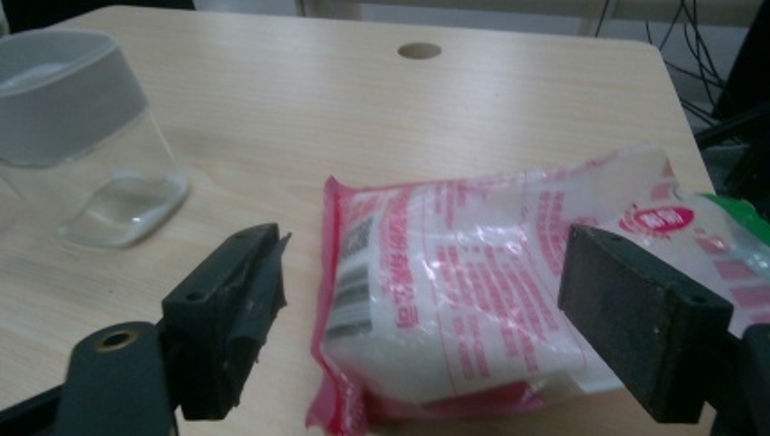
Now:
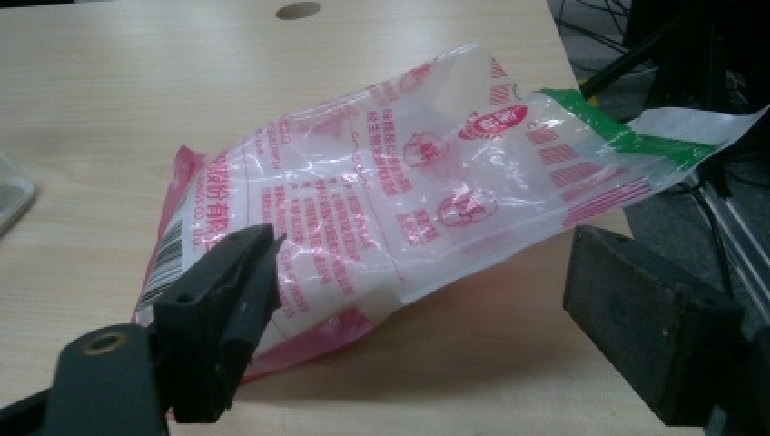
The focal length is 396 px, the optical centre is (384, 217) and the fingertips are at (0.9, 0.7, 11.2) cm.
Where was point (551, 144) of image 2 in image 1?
[725, 257]
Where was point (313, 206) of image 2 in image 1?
[487, 273]
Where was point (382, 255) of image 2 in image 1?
[568, 341]
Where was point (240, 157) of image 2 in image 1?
[419, 212]
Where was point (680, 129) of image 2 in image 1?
out of view
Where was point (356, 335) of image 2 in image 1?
[525, 408]
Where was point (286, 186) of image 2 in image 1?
[457, 247]
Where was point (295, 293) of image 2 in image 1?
[479, 358]
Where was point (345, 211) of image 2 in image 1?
[522, 286]
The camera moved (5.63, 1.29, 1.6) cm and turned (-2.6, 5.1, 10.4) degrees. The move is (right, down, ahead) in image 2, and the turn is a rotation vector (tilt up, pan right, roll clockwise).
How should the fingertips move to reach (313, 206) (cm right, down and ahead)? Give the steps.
Same point in image 1: (487, 273)
Lens distortion: small
With the camera's turn undone = (487, 273) rotated by (2.6, -5.1, -10.4) degrees = (456, 238)
Shift in x = 456 - 313 = 143 px
Pixels from centre = 456 - 384 = 72 px
Depth = (focal length × move right - pixels from centre × move ahead) / shift = (396 × 5.63 - 72 × 1.6) / 143 = (2229.48 - 115.2) / 143 = 2114.28 / 143 = 14.8 cm
Right of the camera = (x - centre x) × depth / focal length = (313 - 384) × 14.8 / 396 = -2.7 cm
Down from the camera = (y - centre y) × depth / focal length = (206 - 217) × 14.8 / 396 = -0.4 cm
From the fingertips = (right, down, depth) - fingertips = (-2.7, -0.4, 14.8) - (0.9, 0.7, 11.2) = (-3.6, -1.1, 3.6) cm
Between the fingers? no
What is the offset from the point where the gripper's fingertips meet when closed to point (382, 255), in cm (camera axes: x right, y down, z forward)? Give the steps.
Same point in image 1: (568, 341)
Lens distortion: small
With the camera's turn undone = (568, 341) rotated by (2.6, -5.1, -10.4) degrees = (542, 287)
Shift in x = 542 - 382 = 160 px
Pixels from centre = 542 - 384 = 158 px
Depth = (focal length × move right - pixels from centre × move ahead) / shift = (396 × 5.63 - 158 × 1.6) / 160 = (2229.48 - 252.8) / 160 = 1976.68 / 160 = 12.4 cm
Right of the camera = (x - centre x) × depth / focal length = (382 - 384) × 12.4 / 396 = -0.1 cm
Down from the camera = (y - centre y) × depth / focal length = (255 - 217) × 12.4 / 396 = 1.2 cm
From the fingertips = (right, down, depth) - fingertips = (-0.1, 1.2, 12.4) - (0.9, 0.7, 11.2) = (-1.0, 0.5, 1.2) cm
Between the fingers? maybe
